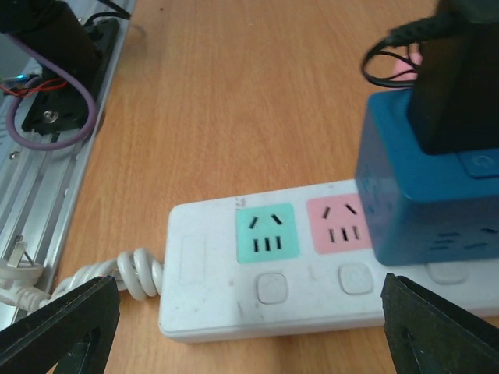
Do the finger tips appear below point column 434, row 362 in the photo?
nope

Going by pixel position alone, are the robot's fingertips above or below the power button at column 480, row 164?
below

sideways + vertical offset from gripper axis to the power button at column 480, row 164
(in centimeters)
right 8.0 centimetres and up 3.3 centimetres

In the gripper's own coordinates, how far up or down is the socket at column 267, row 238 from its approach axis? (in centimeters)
down 2.9 centimetres

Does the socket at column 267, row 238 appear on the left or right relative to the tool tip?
right

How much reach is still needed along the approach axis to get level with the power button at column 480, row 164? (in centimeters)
approximately 2.8 centimetres

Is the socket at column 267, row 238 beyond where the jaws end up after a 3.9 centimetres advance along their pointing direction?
yep

